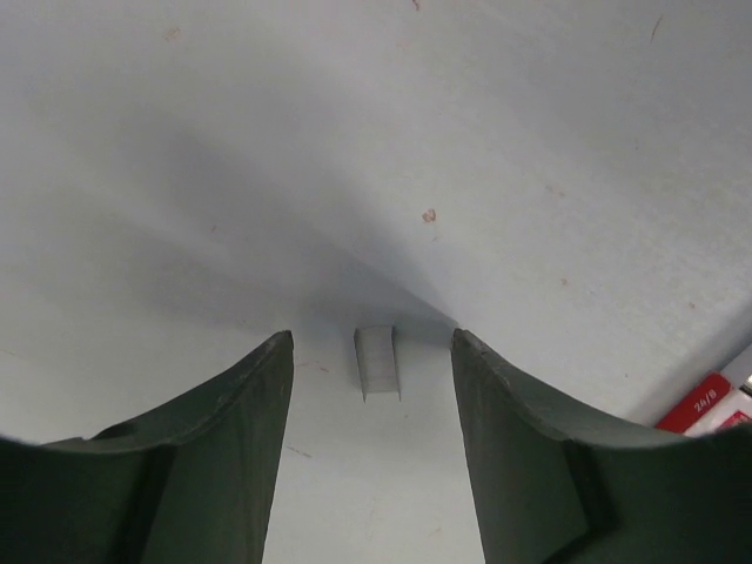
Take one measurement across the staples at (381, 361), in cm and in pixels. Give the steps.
Real span ≈ 1.4 cm
Endpoints: (357, 364), (397, 360)
Span in pixels = √((397 - 357)² + (364 - 360)²) = 40 px
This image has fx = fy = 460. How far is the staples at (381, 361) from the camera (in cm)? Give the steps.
Distance from the camera = focal length × real span / span in pixels = 460 × 1.4 / 40 = 16.1 cm
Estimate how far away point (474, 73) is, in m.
0.125
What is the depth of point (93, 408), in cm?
18.0
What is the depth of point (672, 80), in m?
0.122
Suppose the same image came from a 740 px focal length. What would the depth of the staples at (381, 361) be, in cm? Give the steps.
Distance from the camera = focal length × real span / span in pixels = 740 × 1.4 / 40 = 25.9 cm
